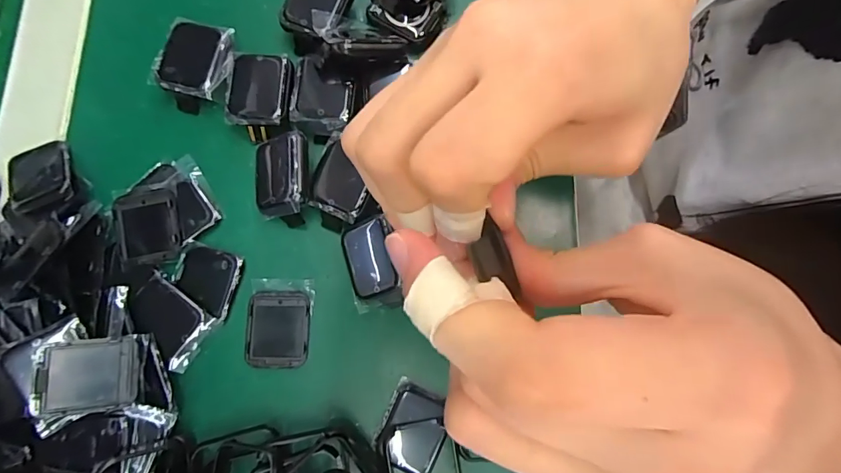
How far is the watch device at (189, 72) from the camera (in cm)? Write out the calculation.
Edges: (226, 27), (182, 112)
Actual size ~ 5.6 cm
Size in the image = sqrt((226 - 182)**2 + (112 - 27)**2) = 96 px
Focal length ~ 440 px
Distance = focal length * actual size / size in the image = 440 * 5.6 / 96 = 25.7 cm
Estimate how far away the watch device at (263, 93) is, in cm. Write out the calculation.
Edges: (258, 54), (258, 143)
Actual size ~ 5.2 cm
Size in the image = 143 - 54 = 89 px
Distance = focal length * actual size / size in the image = 440 * 5.2 / 89 = 25.7 cm
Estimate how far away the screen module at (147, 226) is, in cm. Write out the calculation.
Edges: (147, 190), (147, 264)
Actual size ~ 4.0 cm
Size in the image = 264 - 190 = 74 px
Distance = focal length * actual size / size in the image = 440 * 4.0 / 74 = 23.8 cm
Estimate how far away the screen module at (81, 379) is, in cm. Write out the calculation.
Edges: (36, 375), (139, 375)
Actual size ~ 4.8 cm
Size in the image = 139 - 36 = 103 px
Distance = focal length * actual size / size in the image = 440 * 4.8 / 103 = 20.5 cm
